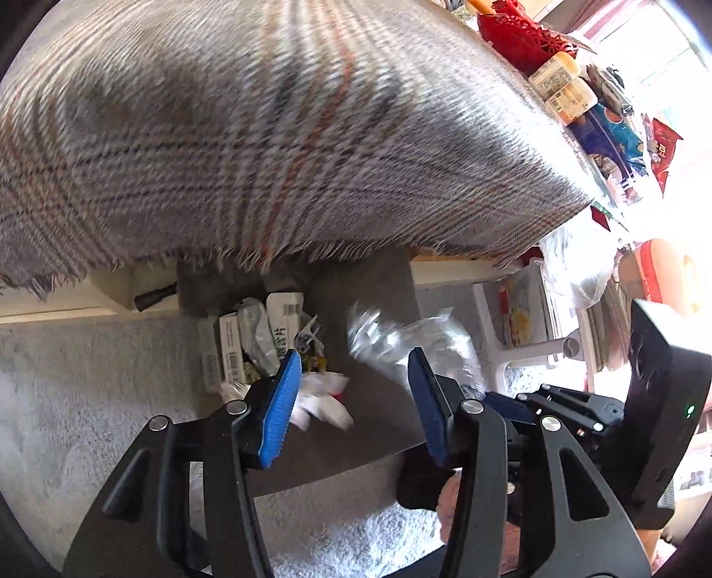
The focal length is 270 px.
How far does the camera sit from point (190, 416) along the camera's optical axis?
309 mm

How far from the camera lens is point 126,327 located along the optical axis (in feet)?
0.973

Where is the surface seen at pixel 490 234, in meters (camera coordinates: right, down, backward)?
(0.121, -0.047, -0.223)

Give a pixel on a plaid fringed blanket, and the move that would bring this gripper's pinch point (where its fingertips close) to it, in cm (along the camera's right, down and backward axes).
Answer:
(267, 134), offset (-2.9, -8.6, 5.3)

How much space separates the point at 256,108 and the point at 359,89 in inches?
1.25

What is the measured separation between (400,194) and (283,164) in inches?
2.68

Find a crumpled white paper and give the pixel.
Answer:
(321, 405)

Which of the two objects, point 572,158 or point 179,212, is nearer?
point 179,212

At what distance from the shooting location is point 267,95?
0.203 feet

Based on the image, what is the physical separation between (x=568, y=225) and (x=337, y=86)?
41.3cm

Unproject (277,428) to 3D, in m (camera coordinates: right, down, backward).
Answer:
(-0.025, 0.045, -0.076)

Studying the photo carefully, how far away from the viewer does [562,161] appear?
5.45 inches

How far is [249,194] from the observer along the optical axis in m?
0.109

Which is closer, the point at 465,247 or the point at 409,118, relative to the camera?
the point at 409,118

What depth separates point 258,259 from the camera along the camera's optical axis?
17.8 centimetres

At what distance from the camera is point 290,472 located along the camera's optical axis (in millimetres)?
161

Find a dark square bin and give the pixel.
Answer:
(378, 285)

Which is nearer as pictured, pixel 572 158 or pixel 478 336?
pixel 572 158

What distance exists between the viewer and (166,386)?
306 millimetres

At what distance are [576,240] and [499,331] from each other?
0.347 meters
